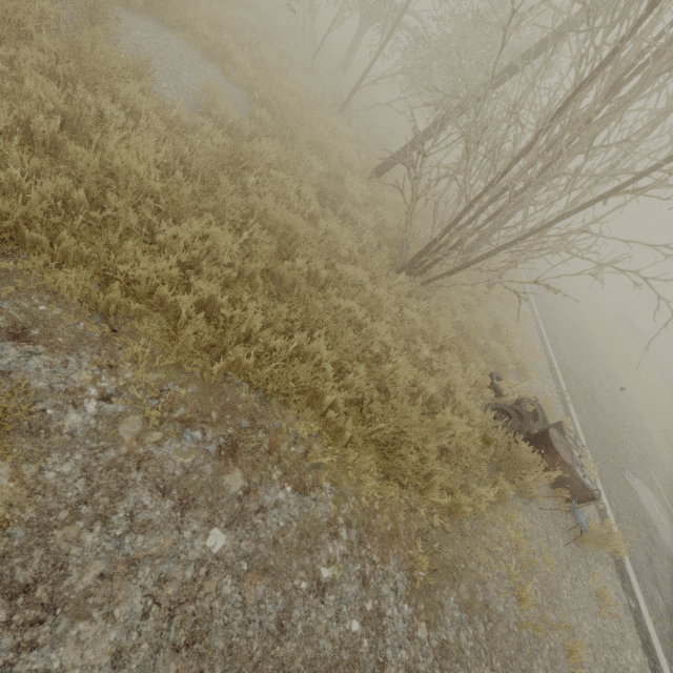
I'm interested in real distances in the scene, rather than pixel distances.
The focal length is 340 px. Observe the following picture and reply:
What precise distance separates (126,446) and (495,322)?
842cm

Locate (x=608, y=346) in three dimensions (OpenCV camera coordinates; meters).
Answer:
(16.55, 0.61, 20.48)

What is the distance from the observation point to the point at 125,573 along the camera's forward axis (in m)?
2.19

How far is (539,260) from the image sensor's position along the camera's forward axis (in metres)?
21.5

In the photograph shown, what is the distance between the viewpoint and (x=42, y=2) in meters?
4.10

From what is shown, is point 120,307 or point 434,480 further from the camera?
point 434,480

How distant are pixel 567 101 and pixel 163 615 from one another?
676 centimetres

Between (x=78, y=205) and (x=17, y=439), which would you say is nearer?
(x=17, y=439)

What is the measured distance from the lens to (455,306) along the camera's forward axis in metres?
7.72

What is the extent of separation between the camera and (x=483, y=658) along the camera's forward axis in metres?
3.32

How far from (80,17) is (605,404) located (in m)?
15.4

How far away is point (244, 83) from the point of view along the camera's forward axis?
26.0 ft

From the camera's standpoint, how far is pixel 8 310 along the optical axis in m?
2.60

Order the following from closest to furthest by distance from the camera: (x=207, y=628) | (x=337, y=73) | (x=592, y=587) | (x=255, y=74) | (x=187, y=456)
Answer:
(x=207, y=628) < (x=187, y=456) < (x=592, y=587) < (x=255, y=74) < (x=337, y=73)

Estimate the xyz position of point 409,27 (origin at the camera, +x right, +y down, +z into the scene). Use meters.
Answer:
(2.74, -11.57, 12.61)

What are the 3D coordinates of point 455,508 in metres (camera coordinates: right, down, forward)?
(1.51, 2.18, 4.27)

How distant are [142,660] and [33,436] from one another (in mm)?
1573

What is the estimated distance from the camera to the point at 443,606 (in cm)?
349

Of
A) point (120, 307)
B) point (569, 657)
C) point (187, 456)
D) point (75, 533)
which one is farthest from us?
point (569, 657)

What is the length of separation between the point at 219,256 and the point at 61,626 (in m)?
3.26

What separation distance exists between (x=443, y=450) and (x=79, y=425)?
429 cm

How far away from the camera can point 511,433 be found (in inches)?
196

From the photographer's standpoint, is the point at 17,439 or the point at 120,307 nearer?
the point at 17,439
